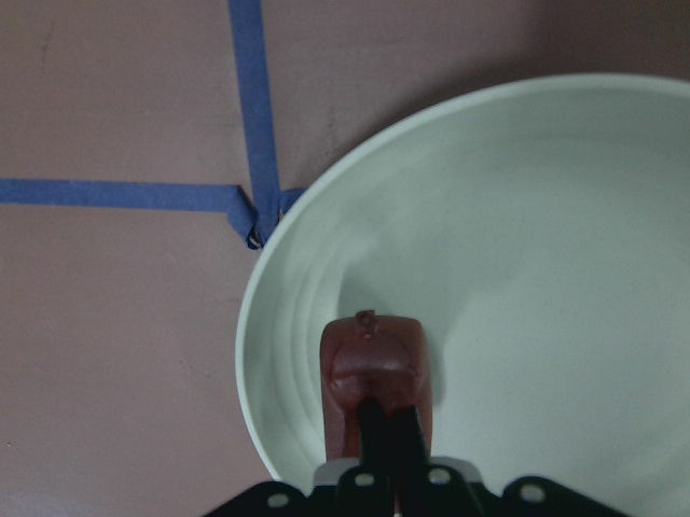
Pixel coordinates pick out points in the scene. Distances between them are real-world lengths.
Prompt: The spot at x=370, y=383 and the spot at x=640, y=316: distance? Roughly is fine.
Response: 4in

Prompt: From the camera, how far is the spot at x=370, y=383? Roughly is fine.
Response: 6in

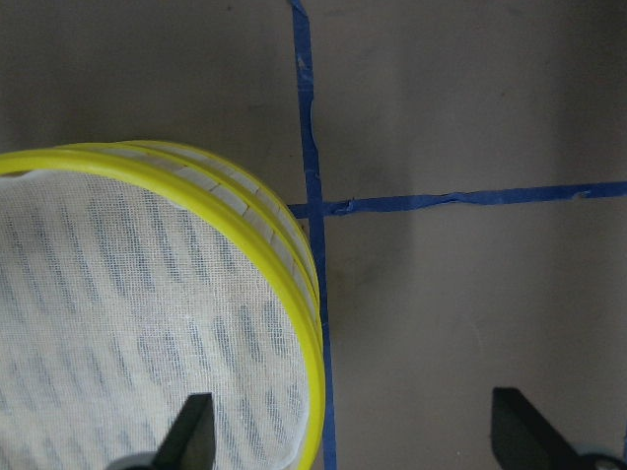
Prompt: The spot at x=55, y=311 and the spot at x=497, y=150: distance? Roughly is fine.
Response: 11in

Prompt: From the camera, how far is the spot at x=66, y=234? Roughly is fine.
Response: 9in

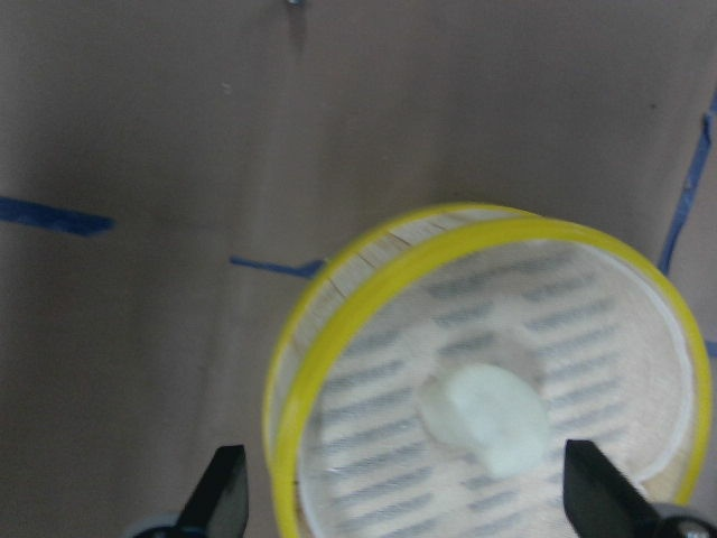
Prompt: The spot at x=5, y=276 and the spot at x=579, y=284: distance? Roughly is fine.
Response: 10in

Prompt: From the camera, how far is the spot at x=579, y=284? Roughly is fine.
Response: 9in

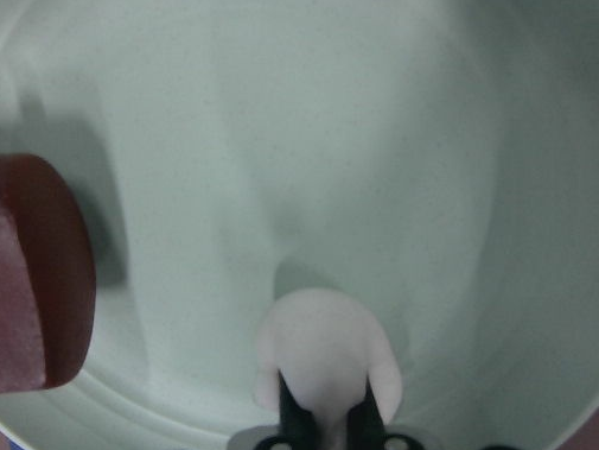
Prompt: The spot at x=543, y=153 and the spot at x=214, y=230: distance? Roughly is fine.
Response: 4in

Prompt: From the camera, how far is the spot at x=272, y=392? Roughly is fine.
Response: 6in

